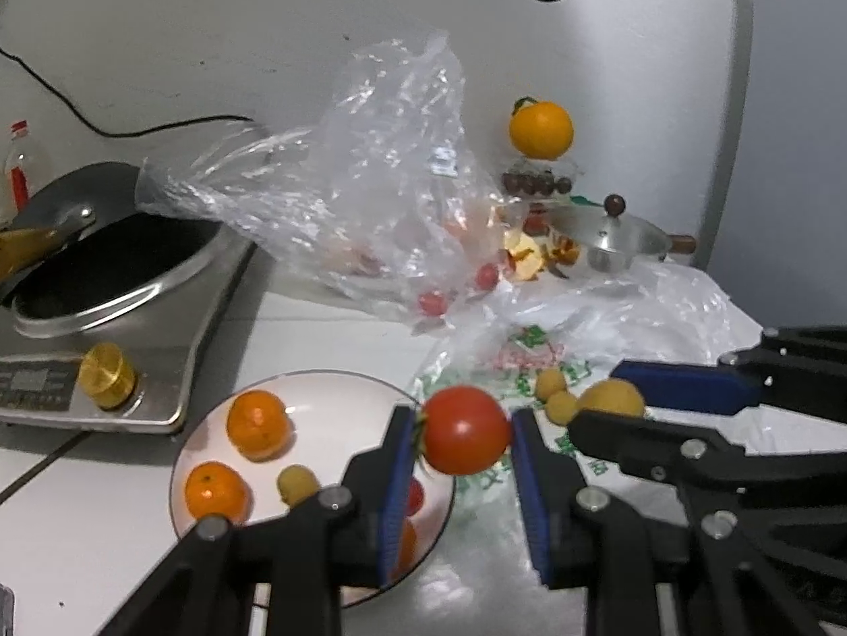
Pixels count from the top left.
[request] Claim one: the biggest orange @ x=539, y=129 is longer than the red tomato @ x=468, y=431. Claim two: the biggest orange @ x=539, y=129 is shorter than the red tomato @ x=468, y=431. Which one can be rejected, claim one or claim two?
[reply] claim two
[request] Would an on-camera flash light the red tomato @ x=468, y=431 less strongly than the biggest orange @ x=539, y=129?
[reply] no
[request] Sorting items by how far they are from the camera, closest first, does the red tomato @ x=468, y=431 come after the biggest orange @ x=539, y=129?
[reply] no
